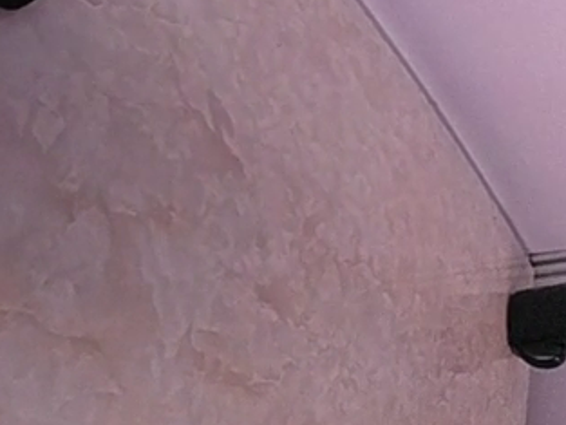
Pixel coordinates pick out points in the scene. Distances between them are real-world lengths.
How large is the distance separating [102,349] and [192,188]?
0.10 m

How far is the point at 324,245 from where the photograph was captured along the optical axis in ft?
1.34

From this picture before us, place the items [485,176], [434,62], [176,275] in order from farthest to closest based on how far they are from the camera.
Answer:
[485,176] > [434,62] > [176,275]

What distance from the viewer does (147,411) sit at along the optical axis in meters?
0.27

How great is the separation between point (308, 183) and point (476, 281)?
325 millimetres

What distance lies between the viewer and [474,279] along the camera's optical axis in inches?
25.44

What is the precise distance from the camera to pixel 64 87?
0.835 feet

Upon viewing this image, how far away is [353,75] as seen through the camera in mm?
481

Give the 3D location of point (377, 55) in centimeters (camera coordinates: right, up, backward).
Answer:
(8.1, 12.9, -52.1)

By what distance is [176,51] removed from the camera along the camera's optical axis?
31.7cm

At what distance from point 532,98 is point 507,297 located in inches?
9.78

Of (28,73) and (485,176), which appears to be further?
(485,176)

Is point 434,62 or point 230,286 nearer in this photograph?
point 230,286

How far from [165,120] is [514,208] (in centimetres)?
63.8

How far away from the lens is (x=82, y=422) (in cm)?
24.1

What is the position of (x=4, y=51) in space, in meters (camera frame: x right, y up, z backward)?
(-0.110, 0.064, -0.232)

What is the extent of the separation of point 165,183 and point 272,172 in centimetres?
8.8

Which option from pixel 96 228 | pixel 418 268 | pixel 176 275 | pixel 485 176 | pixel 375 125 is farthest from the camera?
pixel 485 176

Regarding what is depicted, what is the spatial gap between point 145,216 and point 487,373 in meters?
0.50

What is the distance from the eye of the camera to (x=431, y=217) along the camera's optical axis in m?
0.57

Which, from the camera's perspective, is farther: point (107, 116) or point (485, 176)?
point (485, 176)

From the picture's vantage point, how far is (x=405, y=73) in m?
0.57

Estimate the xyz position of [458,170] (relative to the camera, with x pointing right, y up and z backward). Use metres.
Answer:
(0.184, 0.041, -0.652)
